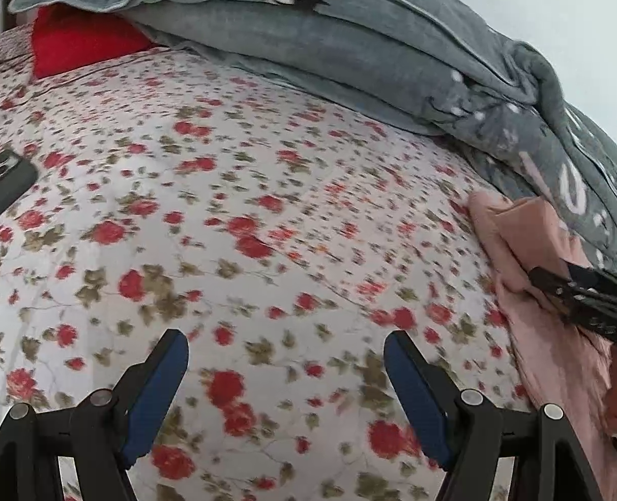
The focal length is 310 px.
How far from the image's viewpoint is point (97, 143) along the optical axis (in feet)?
0.756

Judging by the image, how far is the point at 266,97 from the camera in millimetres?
381

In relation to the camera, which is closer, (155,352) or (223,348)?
(155,352)

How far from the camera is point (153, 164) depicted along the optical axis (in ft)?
0.763

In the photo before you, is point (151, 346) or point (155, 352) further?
point (151, 346)

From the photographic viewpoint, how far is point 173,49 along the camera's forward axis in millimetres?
446

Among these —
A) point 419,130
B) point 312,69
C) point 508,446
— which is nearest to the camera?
point 508,446

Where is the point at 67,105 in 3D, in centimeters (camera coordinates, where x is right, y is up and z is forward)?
(-28.4, 17.7, 26.2)

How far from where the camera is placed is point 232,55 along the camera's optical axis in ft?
1.402

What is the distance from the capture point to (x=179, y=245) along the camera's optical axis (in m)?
0.186

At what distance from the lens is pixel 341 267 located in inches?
8.54

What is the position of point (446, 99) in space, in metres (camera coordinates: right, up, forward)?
(0.194, 0.207, 0.367)

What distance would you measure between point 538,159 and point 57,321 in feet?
1.858

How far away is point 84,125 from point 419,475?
0.402 metres

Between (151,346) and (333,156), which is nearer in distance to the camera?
(151,346)

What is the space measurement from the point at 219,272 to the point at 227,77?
35.5 cm

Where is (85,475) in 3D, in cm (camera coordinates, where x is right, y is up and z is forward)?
(-4.4, -4.6, 3.9)

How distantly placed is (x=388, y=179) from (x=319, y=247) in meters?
0.147

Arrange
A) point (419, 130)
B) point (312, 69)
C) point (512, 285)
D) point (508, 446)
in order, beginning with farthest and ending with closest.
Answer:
point (419, 130), point (312, 69), point (512, 285), point (508, 446)

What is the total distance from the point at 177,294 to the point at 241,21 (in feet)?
1.264

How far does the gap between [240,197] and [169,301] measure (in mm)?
106

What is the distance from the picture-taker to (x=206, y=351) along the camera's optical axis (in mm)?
148

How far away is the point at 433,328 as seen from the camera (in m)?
0.204
